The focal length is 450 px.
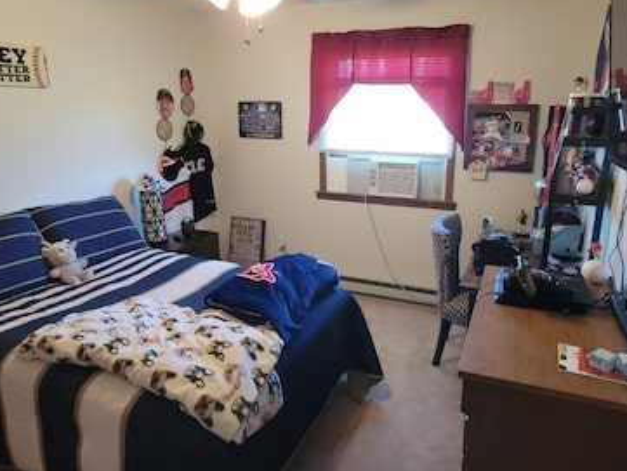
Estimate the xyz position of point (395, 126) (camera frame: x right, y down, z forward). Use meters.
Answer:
(0.64, -0.86, 3.44)

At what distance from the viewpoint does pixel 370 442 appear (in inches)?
86.4

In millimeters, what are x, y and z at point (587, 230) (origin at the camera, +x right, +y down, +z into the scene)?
(1597, -35, 2551)

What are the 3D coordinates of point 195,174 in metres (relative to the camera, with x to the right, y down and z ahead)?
(-1.02, -0.54, 3.96)

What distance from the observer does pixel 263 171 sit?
13.2 feet

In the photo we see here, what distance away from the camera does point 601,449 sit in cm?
121

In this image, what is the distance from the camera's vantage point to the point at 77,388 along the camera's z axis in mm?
1617

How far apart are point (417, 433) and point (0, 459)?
69.7 inches

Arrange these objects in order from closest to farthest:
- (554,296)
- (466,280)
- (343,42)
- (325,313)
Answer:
(554,296) < (325,313) < (466,280) < (343,42)

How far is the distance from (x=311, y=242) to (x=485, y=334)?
8.43 ft

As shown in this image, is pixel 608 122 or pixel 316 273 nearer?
pixel 608 122

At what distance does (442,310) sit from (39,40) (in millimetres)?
2865

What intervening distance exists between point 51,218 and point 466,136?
274 centimetres

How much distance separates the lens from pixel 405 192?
3494mm

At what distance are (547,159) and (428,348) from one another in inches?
57.9

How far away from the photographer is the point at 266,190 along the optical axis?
406 centimetres

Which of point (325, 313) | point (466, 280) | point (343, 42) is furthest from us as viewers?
point (343, 42)

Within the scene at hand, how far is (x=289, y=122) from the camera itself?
12.4 ft

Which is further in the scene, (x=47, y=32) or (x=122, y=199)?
(x=122, y=199)

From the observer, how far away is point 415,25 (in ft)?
10.4

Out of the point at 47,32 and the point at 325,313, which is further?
the point at 47,32

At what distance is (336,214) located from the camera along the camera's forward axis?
150 inches

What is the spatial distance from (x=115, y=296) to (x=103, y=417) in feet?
2.90
